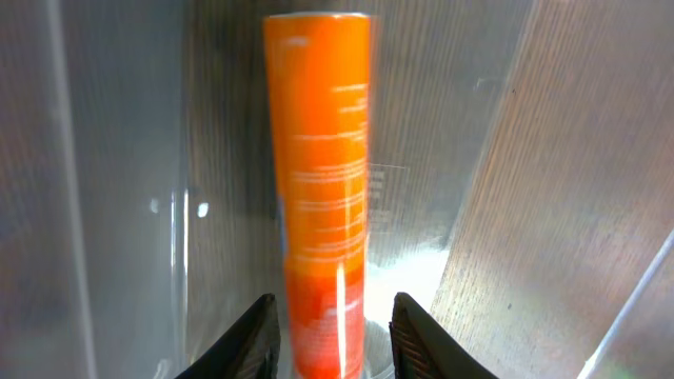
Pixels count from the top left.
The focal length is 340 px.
Question: what's the side-to-side gap from the fingers to the orange tube at (x=317, y=42)
(in m) Use signs: + is left.
Answer: 0.004

Question: Up-down offset from the TCP line to the orange tube at (x=317, y=42), per the wrist camera, in m? Use signs: + is up.
Answer: 0.068

